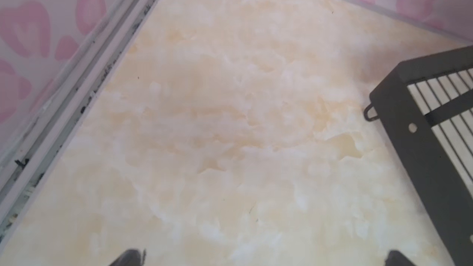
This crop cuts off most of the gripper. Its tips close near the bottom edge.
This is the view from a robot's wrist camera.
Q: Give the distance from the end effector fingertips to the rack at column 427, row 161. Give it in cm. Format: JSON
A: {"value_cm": 20.6}
